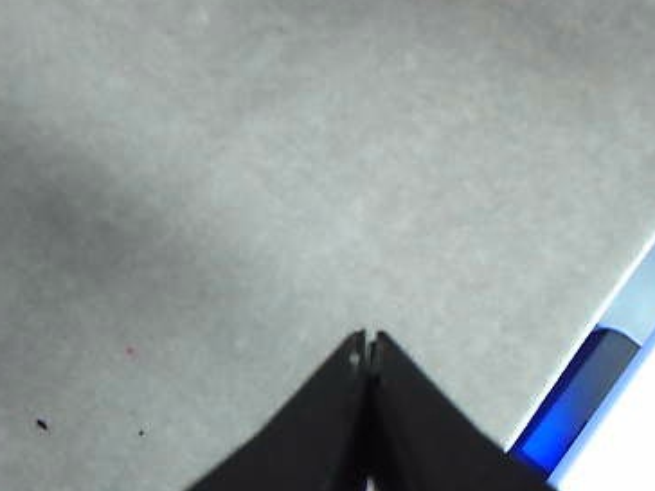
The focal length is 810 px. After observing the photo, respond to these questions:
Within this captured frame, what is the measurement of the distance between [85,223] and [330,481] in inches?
11.61

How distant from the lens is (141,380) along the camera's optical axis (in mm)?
346

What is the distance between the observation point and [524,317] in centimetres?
36.3

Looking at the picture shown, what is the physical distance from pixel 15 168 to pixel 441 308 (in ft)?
0.654

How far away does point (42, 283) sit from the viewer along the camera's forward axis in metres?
0.356

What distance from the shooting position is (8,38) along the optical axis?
388mm

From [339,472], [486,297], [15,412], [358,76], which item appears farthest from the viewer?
[358,76]

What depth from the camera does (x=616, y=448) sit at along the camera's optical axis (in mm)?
346

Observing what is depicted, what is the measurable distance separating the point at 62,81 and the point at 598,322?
27.7 cm

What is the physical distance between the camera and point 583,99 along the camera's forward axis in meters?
0.396

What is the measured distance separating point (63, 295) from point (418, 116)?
0.589 feet

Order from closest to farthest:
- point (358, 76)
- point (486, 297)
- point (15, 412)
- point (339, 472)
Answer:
point (339, 472), point (15, 412), point (486, 297), point (358, 76)

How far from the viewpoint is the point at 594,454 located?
345 mm

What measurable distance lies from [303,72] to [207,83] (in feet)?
0.150

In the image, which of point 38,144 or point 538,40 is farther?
point 538,40

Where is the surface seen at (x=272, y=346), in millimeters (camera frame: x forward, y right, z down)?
(354, -23, 43)

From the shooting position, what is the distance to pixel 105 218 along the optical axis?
366 mm

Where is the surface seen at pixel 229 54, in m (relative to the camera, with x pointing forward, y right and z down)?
(0.393, -0.047, -0.092)

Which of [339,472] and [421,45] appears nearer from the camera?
[339,472]

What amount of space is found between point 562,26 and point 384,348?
12.99 inches

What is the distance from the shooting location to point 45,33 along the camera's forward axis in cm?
39.0

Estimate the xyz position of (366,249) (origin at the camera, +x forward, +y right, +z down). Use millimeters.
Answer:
(368, 17, 2)

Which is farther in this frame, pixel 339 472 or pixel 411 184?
pixel 411 184
